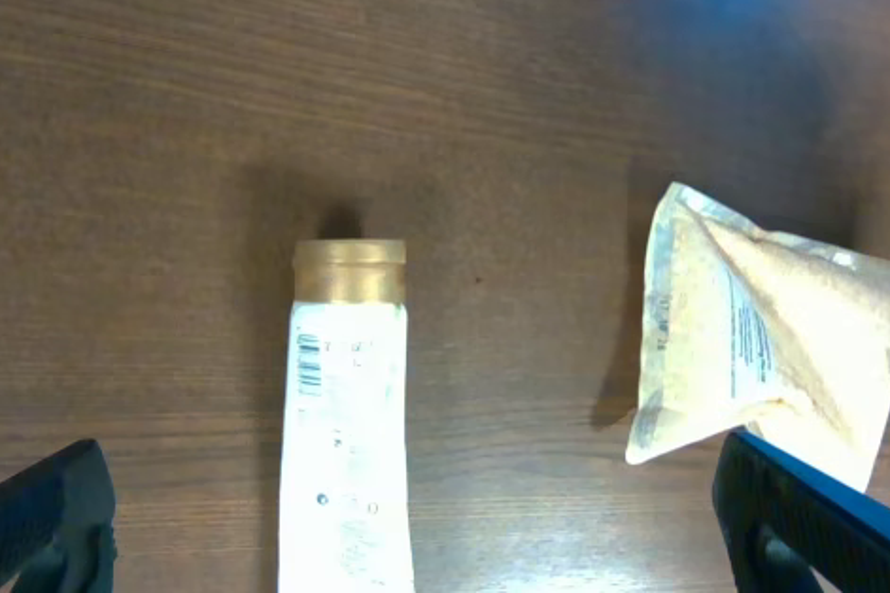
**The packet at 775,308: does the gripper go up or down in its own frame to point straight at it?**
Down.

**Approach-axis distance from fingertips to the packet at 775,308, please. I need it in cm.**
~22.9 cm.

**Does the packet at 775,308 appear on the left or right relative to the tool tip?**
Right.

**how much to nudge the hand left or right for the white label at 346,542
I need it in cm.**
2.8 cm left.

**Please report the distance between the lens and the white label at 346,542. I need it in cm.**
~24.8 cm.

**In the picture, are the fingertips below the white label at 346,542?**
No.

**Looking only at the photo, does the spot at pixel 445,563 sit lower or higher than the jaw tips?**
Lower.

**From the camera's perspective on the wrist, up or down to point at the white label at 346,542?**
Down.

